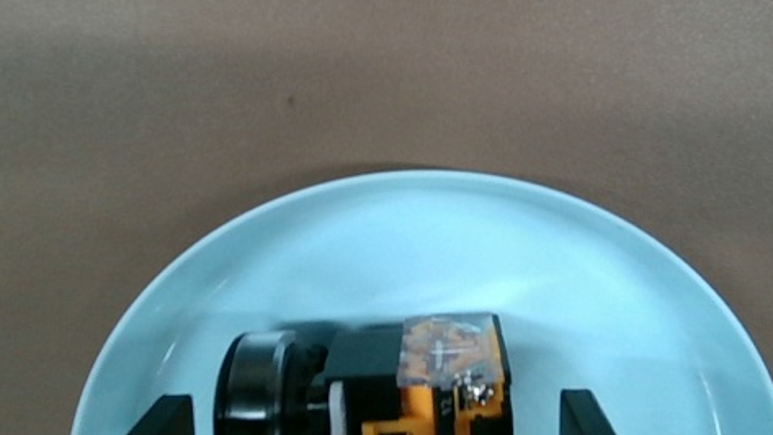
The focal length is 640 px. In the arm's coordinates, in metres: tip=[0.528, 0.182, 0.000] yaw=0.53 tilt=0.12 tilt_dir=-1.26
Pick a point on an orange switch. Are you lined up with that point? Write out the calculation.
Orange switch: at (415, 426)
Going straight down, the gripper lands at: (380, 405)
Error right in the picture ≈ 0.010 m
Error up in the picture ≈ 0.011 m (measured parallel to the ground, though from here the point appears below the landing spot)
Picture right, in the arm's axes = (cos(yaw), sin(yaw)) = (cos(0.53), sin(0.53)) = (0.863, 0.506)
Picture up, in the arm's axes = (-sin(yaw), cos(yaw)) = (-0.506, 0.863)
Move = error right × picture right + error up × picture up = 0.010 × (0.863, 0.506) + 0.011 × (-0.506, 0.863) = (0.003, 0.015) m
Target = tip + move = (0.528, 0.182) + (0.003, 0.015) = (0.531, 0.197) m
Length of the move = √(0.003² + 0.015²) = 0.015 m
Lined up (within 0.02 m)? 0.015 < 0.02, so yes
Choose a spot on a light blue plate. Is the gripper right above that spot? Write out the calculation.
Light blue plate: at (613, 290)
Going straight down, the gripper lands at: (380, 405)
Error right in the picture ≈ 0.061 m
Error up in the picture ≈ 0.028 m
Picture right, in the arm's axes = (cos(yaw), sin(yaw)) = (cos(0.53), sin(0.53)) = (0.863, 0.506)
Picture up, in the arm's axes = (-sin(yaw), cos(yaw)) = (-0.506, 0.863)
Move = error right × picture right + error up × picture up = 0.061 × (0.863, 0.506) + 0.028 × (-0.506, 0.863) = (0.038, 0.055) m
Target = tip + move = (0.528, 0.182) + (0.038, 0.055) = (0.566, 0.237) m
Length of the move = √(0.038² + 0.055²) = 0.067 m
Lined up (within 0.02 m)? 0.067 ≥ 0.02, so no
